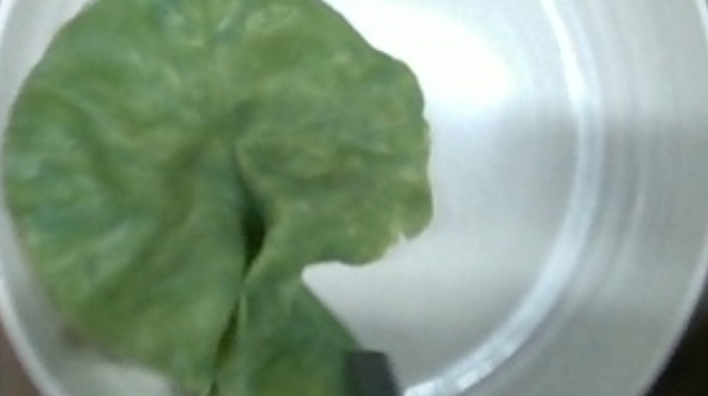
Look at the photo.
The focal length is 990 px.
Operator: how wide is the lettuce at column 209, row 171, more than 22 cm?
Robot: No.
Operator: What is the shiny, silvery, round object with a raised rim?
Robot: A metal plate or bowl
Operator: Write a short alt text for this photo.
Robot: A wrinkled green leaf lies in a shiny round metal dish.
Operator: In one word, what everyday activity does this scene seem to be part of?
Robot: Cooking
